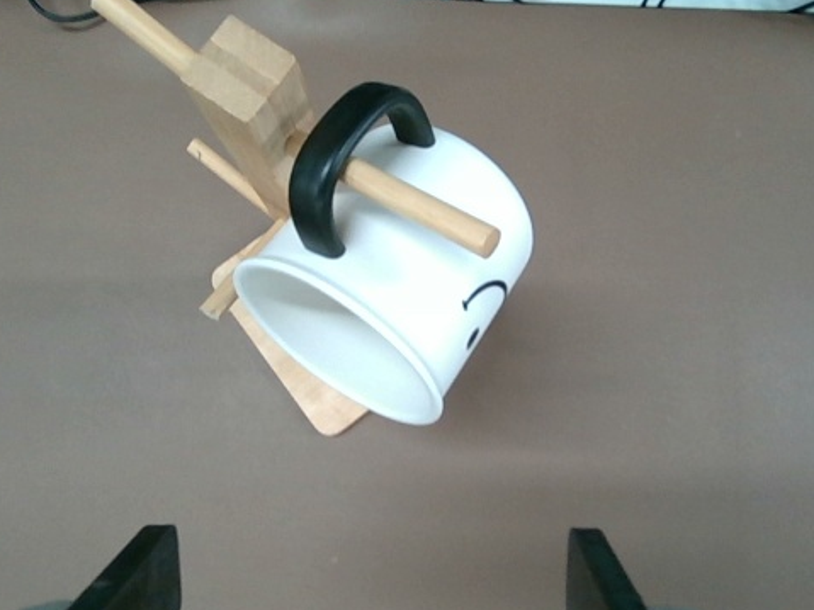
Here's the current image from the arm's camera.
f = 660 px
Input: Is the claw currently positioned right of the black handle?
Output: yes
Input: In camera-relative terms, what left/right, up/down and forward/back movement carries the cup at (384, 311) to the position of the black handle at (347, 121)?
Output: left by 0.011 m / up by 0.059 m / back by 0.012 m
